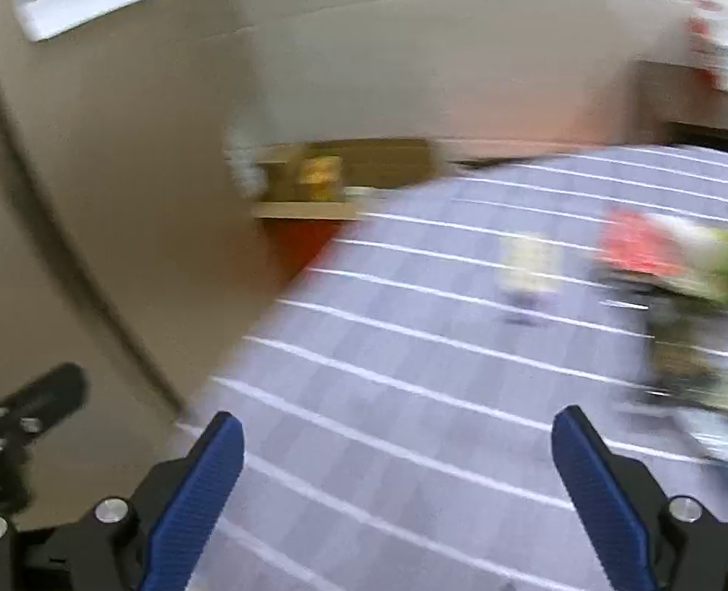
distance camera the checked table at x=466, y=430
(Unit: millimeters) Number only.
197
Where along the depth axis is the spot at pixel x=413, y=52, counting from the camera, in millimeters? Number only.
1035
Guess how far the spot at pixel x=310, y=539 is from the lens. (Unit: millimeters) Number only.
172
